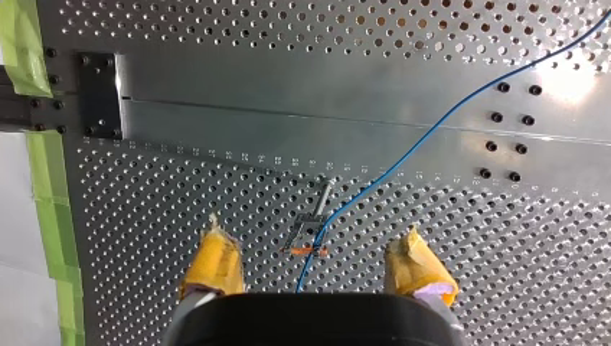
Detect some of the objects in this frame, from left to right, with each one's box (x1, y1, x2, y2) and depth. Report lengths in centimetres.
1. green tape: [0, 0, 52, 98]; 49.8 cm
2. green tape: [27, 131, 85, 346]; 54.4 cm
3. small metal clamp: [281, 183, 331, 254]; 38.5 cm

